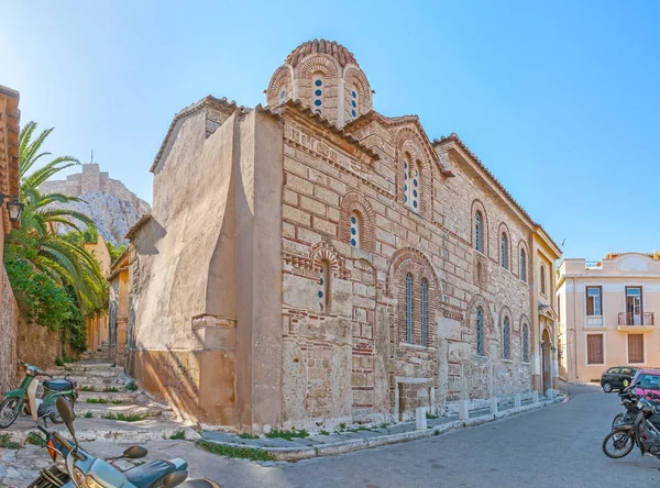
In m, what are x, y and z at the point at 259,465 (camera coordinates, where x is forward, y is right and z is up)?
(8.20, -0.97, -3.03)

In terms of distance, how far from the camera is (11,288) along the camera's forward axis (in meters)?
11.7

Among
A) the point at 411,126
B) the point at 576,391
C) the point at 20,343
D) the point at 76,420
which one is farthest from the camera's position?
the point at 576,391

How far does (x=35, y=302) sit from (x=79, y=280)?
52.1 inches

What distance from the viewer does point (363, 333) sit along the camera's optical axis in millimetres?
12289

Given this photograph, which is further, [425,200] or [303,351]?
[425,200]

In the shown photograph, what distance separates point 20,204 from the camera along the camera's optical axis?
9.33 m

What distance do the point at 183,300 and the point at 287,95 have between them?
9.37 meters

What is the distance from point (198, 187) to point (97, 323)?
1943 cm

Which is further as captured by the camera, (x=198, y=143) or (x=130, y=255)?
(x=130, y=255)

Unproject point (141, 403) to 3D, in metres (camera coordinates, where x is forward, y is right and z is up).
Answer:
(11.30, -3.55, -3.01)

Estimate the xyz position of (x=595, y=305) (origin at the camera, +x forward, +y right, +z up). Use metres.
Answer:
(37.91, 16.77, -3.85)

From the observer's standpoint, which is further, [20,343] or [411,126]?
[411,126]

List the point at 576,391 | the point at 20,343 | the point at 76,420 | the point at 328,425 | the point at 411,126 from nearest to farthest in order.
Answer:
1. the point at 76,420
2. the point at 328,425
3. the point at 20,343
4. the point at 411,126
5. the point at 576,391

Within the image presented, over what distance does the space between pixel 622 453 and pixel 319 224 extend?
637 centimetres

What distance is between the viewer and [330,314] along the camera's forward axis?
11391 millimetres

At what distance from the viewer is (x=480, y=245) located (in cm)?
2017

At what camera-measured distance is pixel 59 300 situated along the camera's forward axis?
13695 mm

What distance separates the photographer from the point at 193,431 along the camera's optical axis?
909 cm

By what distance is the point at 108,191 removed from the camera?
61.6 m

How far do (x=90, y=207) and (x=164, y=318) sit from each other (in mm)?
48207

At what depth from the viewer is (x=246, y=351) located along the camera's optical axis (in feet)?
32.2

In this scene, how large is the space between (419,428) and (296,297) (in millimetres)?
4015
